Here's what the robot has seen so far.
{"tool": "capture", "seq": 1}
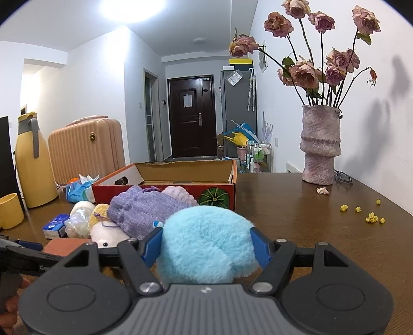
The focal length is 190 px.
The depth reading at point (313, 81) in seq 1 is 0.3 m.
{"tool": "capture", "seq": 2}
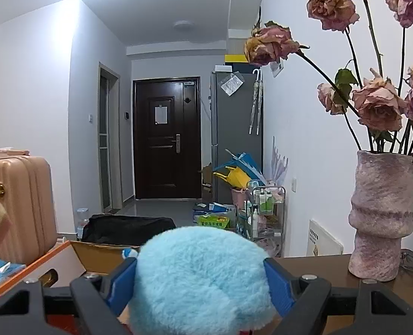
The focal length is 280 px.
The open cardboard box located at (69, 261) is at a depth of 0.4 m.
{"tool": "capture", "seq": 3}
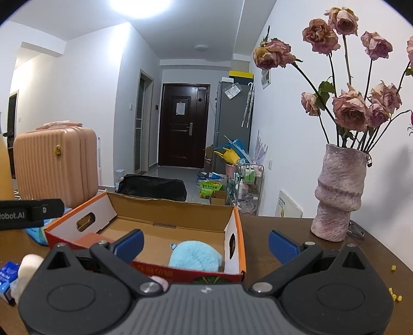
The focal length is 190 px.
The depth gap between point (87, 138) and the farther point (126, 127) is 2.4 m.
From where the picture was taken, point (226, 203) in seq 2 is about 3.1 m away.
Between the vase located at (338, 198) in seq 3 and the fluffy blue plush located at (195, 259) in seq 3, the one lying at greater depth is the vase.
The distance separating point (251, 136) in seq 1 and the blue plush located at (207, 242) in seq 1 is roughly 2.4 m.
